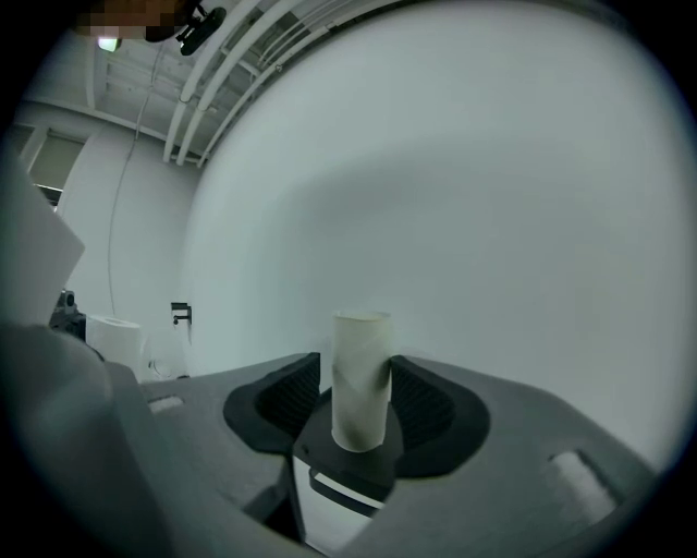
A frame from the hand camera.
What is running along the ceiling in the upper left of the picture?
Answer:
Several white pipes run along the ceiling there.
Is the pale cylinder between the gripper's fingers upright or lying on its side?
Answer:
The pale cylinder is upright.
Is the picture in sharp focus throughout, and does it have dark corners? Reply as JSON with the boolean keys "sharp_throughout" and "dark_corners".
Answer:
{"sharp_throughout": false, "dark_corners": true}
How much farther from the camera is point (357, 231) than point (440, 296), in inches? Digits only.
Answer:
2.0
Give the depth of the tube @ (361, 375) relative to the camera. Answer in inches. Digits only.
Answer:
3.7
